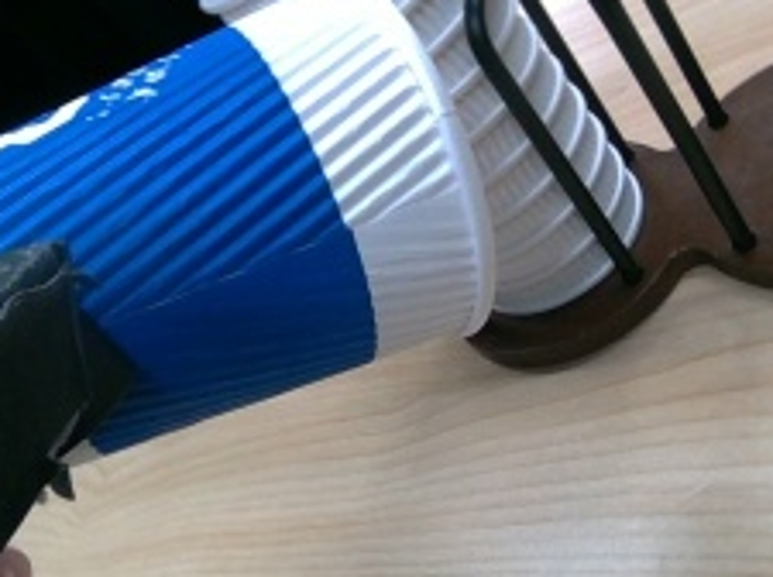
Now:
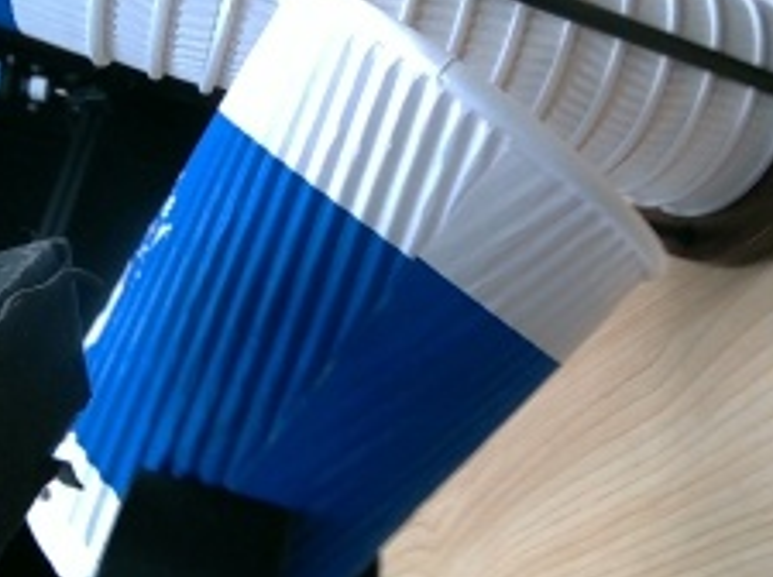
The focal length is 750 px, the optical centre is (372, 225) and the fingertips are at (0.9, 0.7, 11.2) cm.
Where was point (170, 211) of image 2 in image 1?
[156, 80]
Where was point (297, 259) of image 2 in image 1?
[263, 180]
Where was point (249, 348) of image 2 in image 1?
[186, 224]
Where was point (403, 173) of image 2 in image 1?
[377, 165]
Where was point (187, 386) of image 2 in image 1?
[113, 225]
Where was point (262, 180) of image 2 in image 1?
[266, 106]
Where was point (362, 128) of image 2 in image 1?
[367, 115]
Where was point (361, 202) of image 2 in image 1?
[335, 167]
